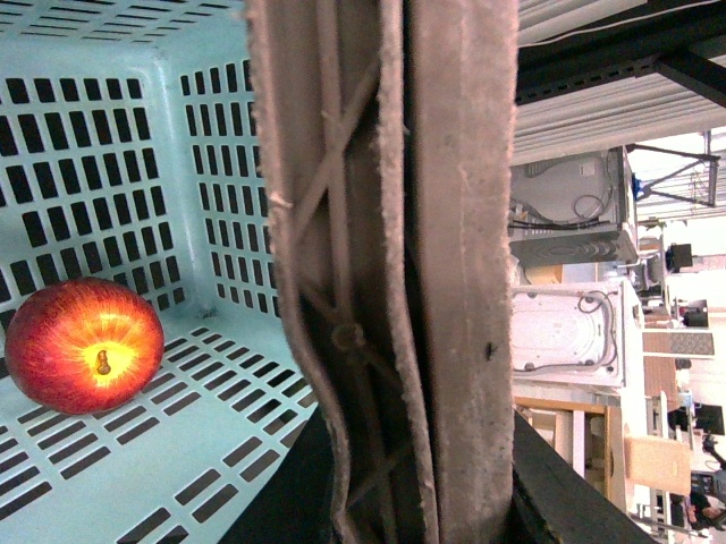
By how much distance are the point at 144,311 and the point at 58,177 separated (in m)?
0.102

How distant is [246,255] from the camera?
33.0 cm

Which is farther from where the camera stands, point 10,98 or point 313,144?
point 10,98

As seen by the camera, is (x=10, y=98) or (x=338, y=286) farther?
(x=10, y=98)

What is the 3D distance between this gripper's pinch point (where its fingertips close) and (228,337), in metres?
0.271

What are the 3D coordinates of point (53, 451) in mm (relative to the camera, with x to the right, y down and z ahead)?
(-173, 97, 250)

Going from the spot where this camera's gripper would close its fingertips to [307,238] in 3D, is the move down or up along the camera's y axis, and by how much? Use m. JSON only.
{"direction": "up", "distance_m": 0.028}

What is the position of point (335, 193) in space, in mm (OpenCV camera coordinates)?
(-5, -14, 75)

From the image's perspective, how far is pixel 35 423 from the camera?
0.265m

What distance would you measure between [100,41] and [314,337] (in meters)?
0.288

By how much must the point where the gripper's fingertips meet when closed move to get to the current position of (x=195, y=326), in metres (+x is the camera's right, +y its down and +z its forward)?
(-0.141, 0.017, 0.254)

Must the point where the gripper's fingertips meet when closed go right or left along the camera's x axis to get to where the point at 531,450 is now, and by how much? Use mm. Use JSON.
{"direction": "right", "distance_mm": 20}

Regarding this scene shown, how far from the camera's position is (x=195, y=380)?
308 mm

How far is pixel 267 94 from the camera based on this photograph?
7.1 centimetres

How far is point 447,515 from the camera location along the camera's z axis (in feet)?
0.231

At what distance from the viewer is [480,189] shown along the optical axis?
7.2cm

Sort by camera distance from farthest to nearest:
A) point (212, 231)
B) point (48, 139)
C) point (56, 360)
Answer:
point (212, 231), point (48, 139), point (56, 360)

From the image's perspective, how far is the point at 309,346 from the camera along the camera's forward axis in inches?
3.02

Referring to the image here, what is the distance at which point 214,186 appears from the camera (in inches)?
12.79

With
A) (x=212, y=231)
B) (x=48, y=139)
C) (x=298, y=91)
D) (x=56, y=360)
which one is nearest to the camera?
(x=298, y=91)

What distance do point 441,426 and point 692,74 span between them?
29.76 inches

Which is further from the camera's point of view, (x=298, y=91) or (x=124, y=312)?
(x=124, y=312)

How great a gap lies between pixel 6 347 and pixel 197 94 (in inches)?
7.47

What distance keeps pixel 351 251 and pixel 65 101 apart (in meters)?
0.284

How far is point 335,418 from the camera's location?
0.246 ft

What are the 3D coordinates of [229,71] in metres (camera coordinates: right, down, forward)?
(-0.085, -0.131, 0.285)
